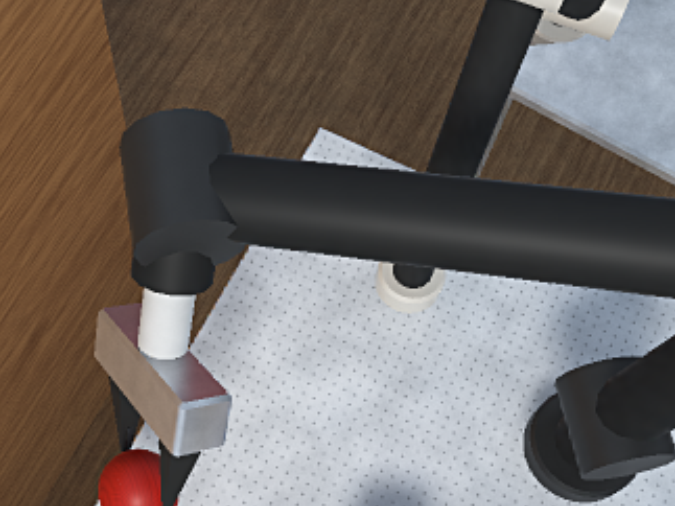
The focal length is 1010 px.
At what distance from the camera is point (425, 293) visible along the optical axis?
3.501 ft

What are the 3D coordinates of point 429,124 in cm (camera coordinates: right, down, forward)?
(20.0, -28.2, 230.1)

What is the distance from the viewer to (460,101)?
2.752 ft

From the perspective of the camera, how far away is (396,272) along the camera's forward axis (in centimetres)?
106.2

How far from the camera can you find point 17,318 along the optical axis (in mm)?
1366

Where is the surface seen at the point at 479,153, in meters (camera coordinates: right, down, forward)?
(0.118, -0.083, 0.880)

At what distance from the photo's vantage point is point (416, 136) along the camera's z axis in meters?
2.285

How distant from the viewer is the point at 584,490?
0.994m

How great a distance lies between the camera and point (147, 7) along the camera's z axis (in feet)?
7.796

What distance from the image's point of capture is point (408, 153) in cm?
226.5

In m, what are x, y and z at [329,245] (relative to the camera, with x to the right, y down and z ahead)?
(-0.006, -0.005, 0.710)

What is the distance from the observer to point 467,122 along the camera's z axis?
847 millimetres
